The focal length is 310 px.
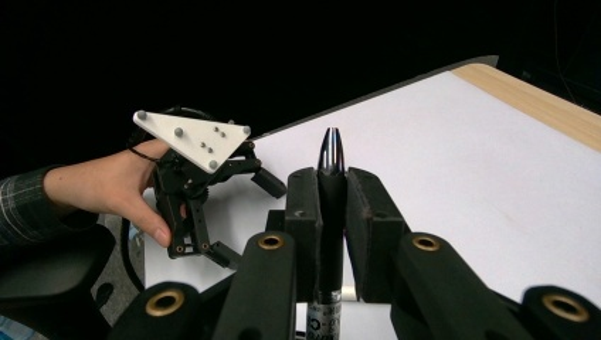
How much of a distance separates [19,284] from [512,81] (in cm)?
70.9

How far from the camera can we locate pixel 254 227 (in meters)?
0.342

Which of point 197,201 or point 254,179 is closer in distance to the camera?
point 197,201

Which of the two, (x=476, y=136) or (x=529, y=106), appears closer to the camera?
(x=476, y=136)

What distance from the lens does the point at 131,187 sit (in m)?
0.284

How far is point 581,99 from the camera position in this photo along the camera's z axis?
55.18 inches

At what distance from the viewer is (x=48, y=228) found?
29.7cm

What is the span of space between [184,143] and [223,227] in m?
0.138

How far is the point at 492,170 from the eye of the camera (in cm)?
34.9

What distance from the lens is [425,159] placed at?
377 mm

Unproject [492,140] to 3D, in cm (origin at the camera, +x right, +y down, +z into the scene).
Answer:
(24.0, -3.6, 38.2)

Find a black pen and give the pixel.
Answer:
(330, 159)

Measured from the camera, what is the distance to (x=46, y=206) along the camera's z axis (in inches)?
11.21

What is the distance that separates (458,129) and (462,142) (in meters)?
0.027

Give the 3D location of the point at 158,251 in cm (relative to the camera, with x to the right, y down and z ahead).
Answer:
(-15.5, 8.9, 33.4)

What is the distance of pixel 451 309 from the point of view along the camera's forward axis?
51 mm

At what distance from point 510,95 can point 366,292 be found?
0.530 m

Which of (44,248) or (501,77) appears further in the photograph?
(501,77)
